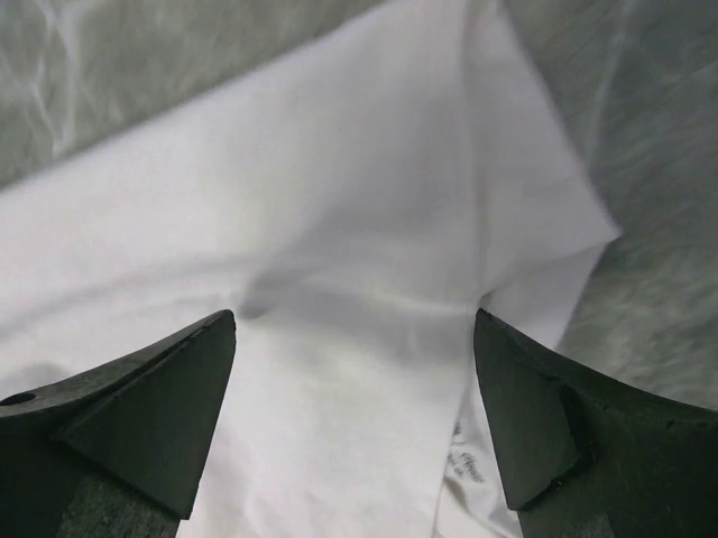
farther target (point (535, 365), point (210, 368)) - point (210, 368)
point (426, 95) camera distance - 5 in
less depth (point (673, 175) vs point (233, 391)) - point (673, 175)
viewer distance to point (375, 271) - 6 in
